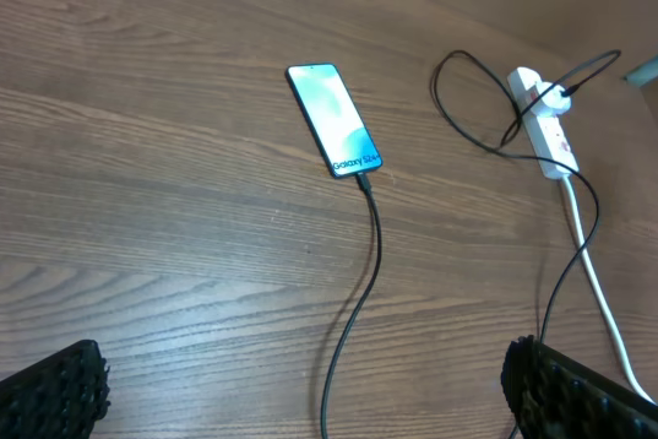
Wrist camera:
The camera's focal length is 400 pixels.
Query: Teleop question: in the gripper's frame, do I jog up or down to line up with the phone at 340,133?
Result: Go down.
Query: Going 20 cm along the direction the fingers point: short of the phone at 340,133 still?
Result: yep
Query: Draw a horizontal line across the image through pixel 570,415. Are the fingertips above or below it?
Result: The fingertips appear above pixel 570,415 in the image.
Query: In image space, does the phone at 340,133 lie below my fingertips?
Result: Nope.
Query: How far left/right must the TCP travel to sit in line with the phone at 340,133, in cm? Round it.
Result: Probably 5 cm right.
